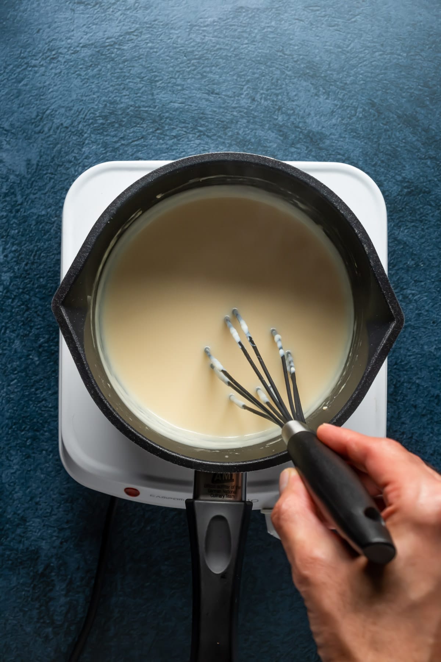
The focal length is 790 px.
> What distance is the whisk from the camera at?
46.0 centimeters
